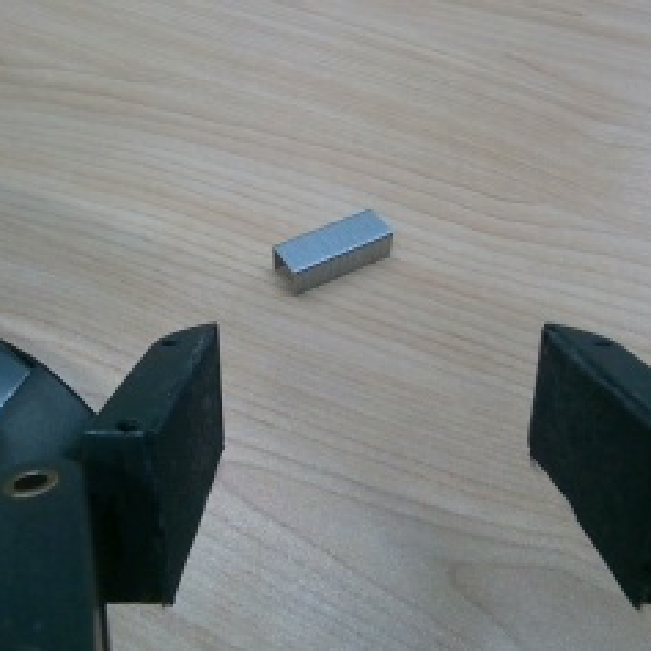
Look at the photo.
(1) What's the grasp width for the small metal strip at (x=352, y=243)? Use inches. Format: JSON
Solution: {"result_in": 0.6}
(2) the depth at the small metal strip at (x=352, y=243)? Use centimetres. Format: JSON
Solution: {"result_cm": 17.9}
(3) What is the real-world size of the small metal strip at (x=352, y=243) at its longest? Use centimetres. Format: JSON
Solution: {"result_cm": 3.7}
